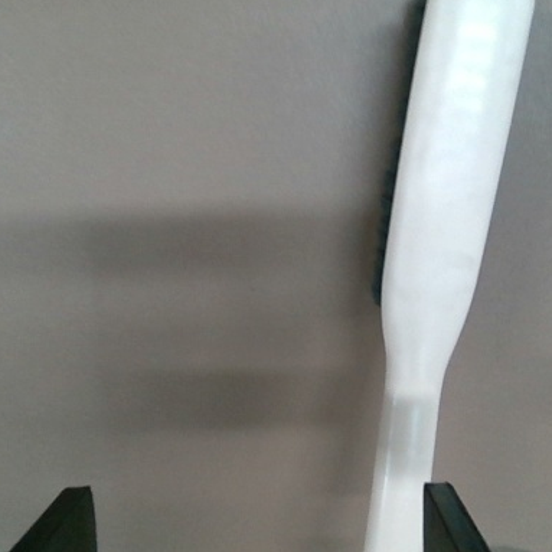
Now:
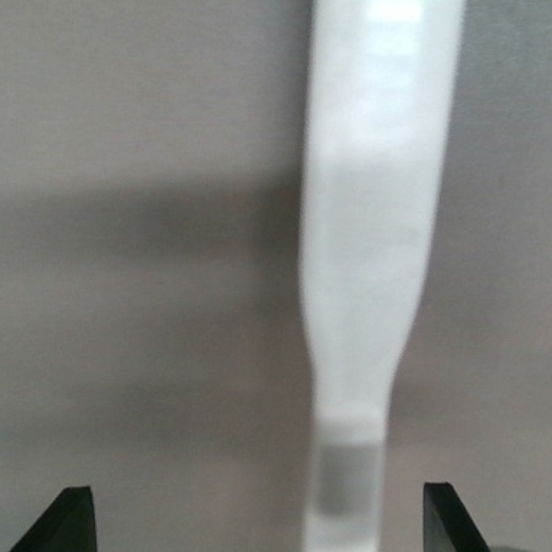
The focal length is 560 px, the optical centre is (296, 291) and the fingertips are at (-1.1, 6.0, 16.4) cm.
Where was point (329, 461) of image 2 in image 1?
[396, 432]
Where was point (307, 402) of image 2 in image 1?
[380, 384]
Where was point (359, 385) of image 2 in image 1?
[423, 371]
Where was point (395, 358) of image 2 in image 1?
[449, 353]
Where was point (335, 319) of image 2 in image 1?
[406, 318]
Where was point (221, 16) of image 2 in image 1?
[323, 87]
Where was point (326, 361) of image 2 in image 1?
[398, 350]
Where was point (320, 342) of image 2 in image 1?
[392, 338]
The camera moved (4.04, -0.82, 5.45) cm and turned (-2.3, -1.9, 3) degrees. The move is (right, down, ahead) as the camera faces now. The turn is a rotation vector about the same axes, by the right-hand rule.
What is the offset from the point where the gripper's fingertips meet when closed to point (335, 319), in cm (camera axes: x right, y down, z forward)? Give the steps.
In image 1: (406, 318)
Lens distortion: small
Corrected for the turn = (406, 318) rotated by (2.3, 1.9, -3) degrees = (426, 289)
Disparity in x = 426 - 335 = 91 px
Pixels from centre = 426 - 296 = 130 px
Depth = (focal length * move right - pixels from centre * move ahead) / disparity = (560 * 4.04 - 130 * 5.45) / 91 = (2262.4 - 708.5) / 91 = 1553.9 / 91 = 17.1 cm
Right of the camera = (x - centre x) * depth / focal length = (335 - 296) * 17.1 / 560 = 1.2 cm
Down from the camera = (y - centre y) * depth / focal length = (319 - 291) * 17.1 / 560 = 0.9 cm
From the fingertips = (right, down, depth) - fingertips = (1.2, 0.9, 17.1) - (-1.1, 6.0, 16.4) = (2.3, -5.1, 0.7) cm
Between the fingers? no
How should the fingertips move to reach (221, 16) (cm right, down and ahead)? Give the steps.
In image 1: (323, 87)
Lens distortion: small
Corrected for the turn = (323, 87) rotated by (2.3, 1.9, -3) degrees = (331, 59)
Disparity in x = 331 - 221 = 110 px
Pixels from centre = 331 - 296 = 35 px
Depth = (focal length * move right - pixels from centre * move ahead) / disparity = (560 * 4.04 - 35 * 5.45) / 110 = (2262.4 - 190.75) / 110 = 2071.65 / 110 = 18.8 cm
Right of the camera = (x - centre x) * depth / focal length = (221 - 296) * 18.8 / 560 = -2.5 cm
Down from the camera = (y - centre y) * depth / focal length = (16 - 291) * 18.8 / 560 = -9.2 cm
From the fingertips = (right, down, depth) - fingertips = (-2.5, -9.2, 18.8) - (-1.1, 6.0, 16.4) = (-1.4, -15.2, 2.4) cm
Between the fingers? no
